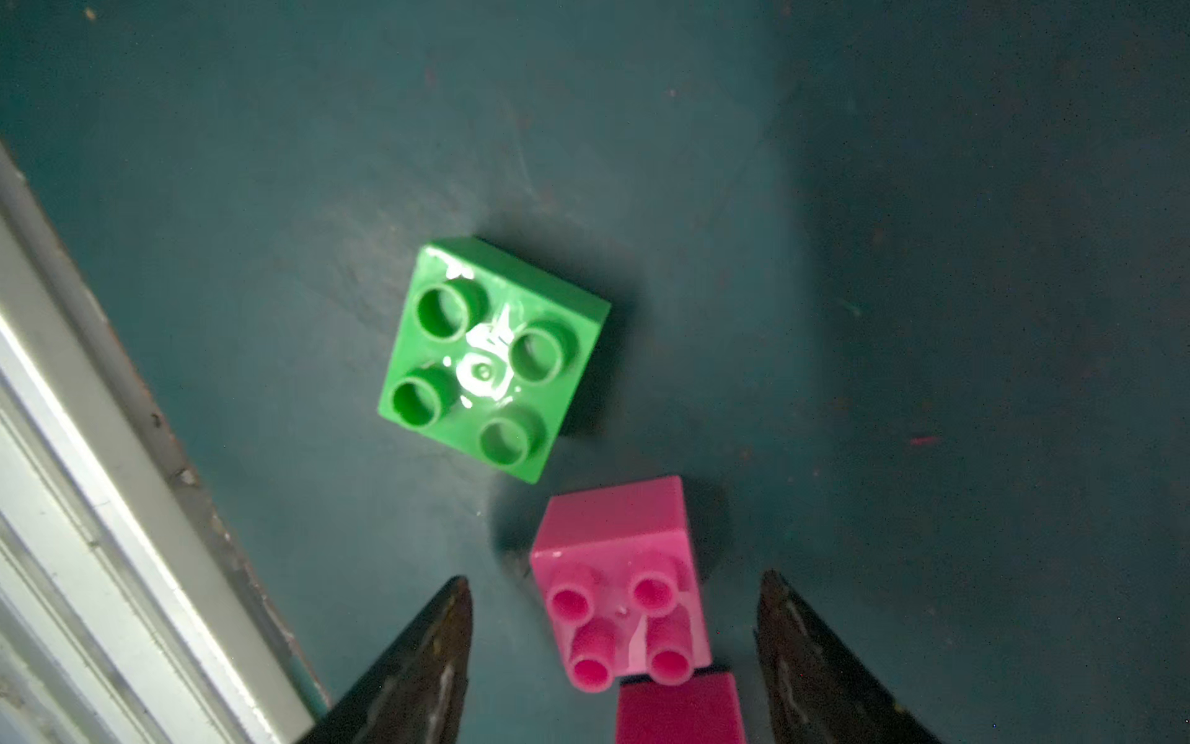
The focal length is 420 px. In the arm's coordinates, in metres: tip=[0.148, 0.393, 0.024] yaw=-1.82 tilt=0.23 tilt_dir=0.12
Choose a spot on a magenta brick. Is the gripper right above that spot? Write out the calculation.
Magenta brick: pixel (613, 556)
Going straight down, the gripper lands at: (617, 611)
Error right in the picture: about 0.000 m
Error up in the picture: about 0.021 m
Picture right, in the arm's axes = (cos(yaw), sin(yaw)) = (cos(-1.82), sin(-1.82)) = (-0.247, -0.969)
Picture up, in the arm's axes = (-sin(yaw), cos(yaw)) = (0.969, -0.247)
Move = error right * picture right + error up * picture up = 0.000 * (-0.247, -0.969) + 0.021 * (0.969, -0.247) = (0.020, -0.005) m
Target = tip + move = (0.148, 0.393) + (0.020, -0.005) = (0.168, 0.388) m
Distance to move = sqrt(0.020^2 + (-0.005)^2) = 0.021 m
Lined up (within 0.02 m)? 0.021 >= 0.02, so no
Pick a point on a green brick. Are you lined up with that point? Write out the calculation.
Green brick: pixel (498, 334)
Going straight down, the gripper lands at: (617, 611)
Error right in the picture: about -0.021 m
Error up in the picture: about 0.061 m
Picture right, in the arm's axes = (cos(yaw), sin(yaw)) = (cos(-1.82), sin(-1.82)) = (-0.247, -0.969)
Picture up, in the arm's axes = (-sin(yaw), cos(yaw)) = (0.969, -0.247)
Move = error right * picture right + error up * picture up = -0.021 * (-0.247, -0.969) + 0.061 * (0.969, -0.247) = (0.064, 0.005) m
Target = tip + move = (0.148, 0.393) + (0.064, 0.005) = (0.212, 0.398) m
Distance to move = sqrt(0.064^2 + 0.005^2) = 0.064 m
Lined up (within 0.02 m)? 0.064 >= 0.02, so no
